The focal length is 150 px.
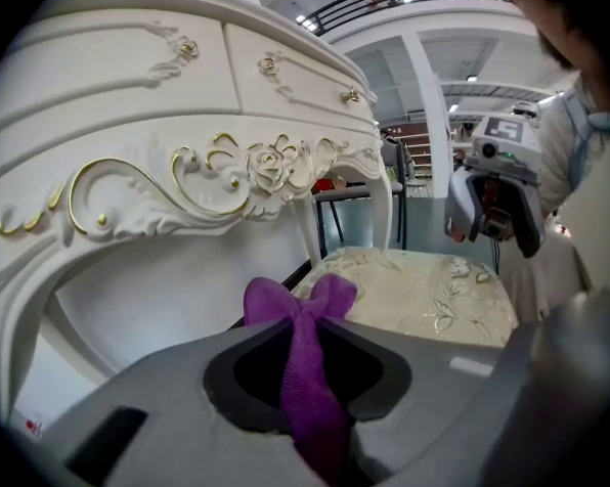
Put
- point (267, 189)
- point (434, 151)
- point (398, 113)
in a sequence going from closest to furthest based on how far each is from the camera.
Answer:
point (267, 189)
point (434, 151)
point (398, 113)

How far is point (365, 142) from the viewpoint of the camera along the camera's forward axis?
255mm

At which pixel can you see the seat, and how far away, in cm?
[427, 291], 12.5 cm

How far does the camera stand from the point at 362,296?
0.14 meters

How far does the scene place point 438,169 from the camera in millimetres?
1591

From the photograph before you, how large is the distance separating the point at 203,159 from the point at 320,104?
0.18m

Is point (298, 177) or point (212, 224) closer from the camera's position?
point (212, 224)

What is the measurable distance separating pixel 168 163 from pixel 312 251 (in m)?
0.73

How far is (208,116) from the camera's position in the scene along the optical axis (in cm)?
7.6

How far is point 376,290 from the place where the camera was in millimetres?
146

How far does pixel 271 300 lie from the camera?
0.399ft

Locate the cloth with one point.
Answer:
(304, 372)

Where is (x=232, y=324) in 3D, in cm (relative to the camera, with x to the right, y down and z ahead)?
(-28.6, 32.5, 54.0)

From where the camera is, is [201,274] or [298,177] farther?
[201,274]

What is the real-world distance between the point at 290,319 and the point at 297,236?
0.67 m

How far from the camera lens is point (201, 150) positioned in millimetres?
75

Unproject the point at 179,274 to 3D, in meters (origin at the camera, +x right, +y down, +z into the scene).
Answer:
(-0.389, 0.098, 0.396)

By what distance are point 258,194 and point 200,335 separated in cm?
60.1

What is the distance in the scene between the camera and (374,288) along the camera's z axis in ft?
0.49
